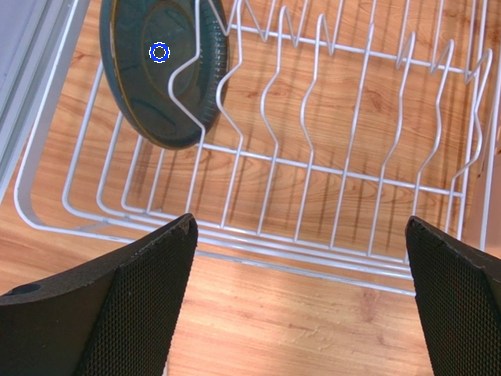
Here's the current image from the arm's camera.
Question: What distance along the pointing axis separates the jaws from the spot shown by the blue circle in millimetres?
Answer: 151

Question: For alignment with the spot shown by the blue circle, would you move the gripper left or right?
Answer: left

